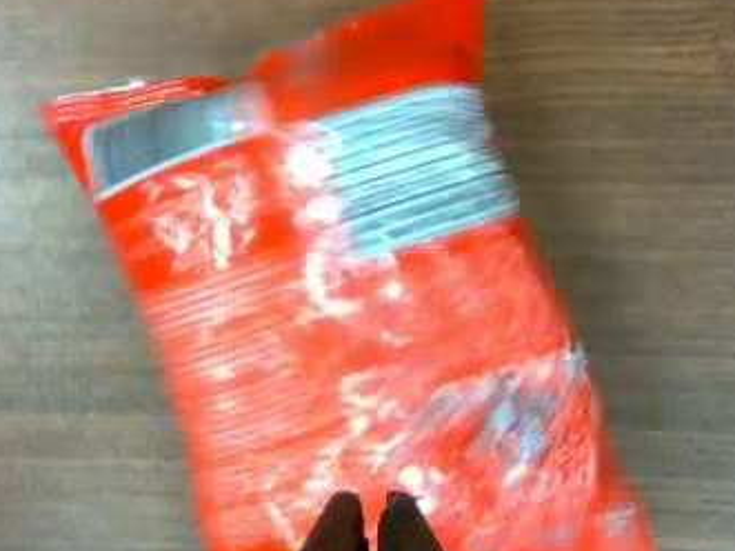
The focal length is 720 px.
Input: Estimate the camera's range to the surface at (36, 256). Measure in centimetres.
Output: 19.7 cm or so.
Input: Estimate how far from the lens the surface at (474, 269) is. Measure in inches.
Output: That's 5.9 in.
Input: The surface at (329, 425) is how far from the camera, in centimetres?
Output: Around 15.6 cm.
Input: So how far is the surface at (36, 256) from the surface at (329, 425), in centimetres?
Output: About 10.0 cm, straight-line.
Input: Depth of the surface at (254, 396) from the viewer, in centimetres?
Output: Depth: 15.9 cm.
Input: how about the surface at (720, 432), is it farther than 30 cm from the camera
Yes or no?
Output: no
